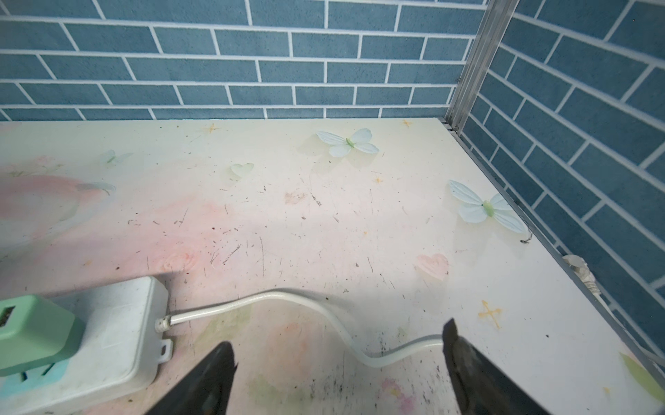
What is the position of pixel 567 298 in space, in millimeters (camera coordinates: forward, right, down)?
(253, 250, 82)

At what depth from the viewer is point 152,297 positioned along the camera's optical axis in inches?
7.76

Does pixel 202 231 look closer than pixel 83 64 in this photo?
Yes

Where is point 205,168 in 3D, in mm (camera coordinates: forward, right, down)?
(356, -202, -69)

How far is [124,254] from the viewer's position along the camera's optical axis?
0.254 m

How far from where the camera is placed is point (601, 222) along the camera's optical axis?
0.980ft

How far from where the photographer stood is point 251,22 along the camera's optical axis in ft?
1.276

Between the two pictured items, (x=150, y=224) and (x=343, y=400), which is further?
(x=150, y=224)

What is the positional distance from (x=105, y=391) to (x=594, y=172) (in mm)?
543

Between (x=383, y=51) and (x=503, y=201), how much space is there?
33.2 centimetres

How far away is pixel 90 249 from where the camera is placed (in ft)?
0.838

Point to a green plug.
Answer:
(32,330)

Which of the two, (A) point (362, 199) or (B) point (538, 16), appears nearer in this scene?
(A) point (362, 199)

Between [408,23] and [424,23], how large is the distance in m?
0.030

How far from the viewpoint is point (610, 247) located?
29.0cm

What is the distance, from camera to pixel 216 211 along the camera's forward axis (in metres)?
0.302

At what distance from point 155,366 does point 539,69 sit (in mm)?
595

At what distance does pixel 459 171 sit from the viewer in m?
0.394
